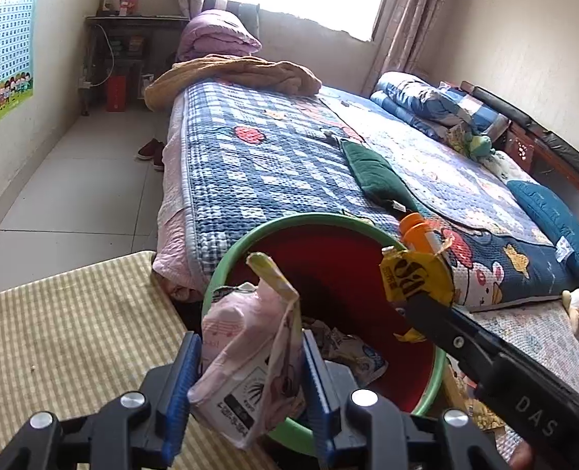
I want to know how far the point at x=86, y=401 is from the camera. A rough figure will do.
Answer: 22 centimetres
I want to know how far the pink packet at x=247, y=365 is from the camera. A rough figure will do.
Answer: 9 centimetres
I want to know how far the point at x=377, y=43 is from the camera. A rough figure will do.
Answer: 244 centimetres
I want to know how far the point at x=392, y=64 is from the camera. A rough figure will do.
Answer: 243 centimetres
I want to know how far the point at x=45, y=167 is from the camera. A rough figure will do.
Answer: 118 centimetres
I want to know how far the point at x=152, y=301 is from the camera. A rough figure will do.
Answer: 34 centimetres
